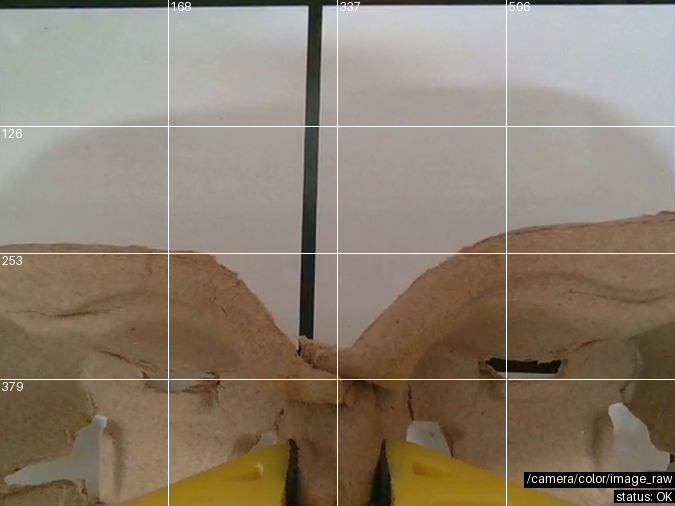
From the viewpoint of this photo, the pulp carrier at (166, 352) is 9.9 centimeters away.
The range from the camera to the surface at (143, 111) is 15.1 centimeters.
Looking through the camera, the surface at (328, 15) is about 15.0 centimeters away.
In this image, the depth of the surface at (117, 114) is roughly 15.1 centimeters.
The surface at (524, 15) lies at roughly 14.8 centimeters from the camera.
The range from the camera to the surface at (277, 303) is 14.6 centimeters.
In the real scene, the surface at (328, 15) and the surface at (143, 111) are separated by 5.9 centimeters, point to point.
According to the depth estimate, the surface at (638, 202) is 14.3 centimeters from the camera.
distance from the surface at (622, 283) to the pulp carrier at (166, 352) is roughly 7.9 centimeters
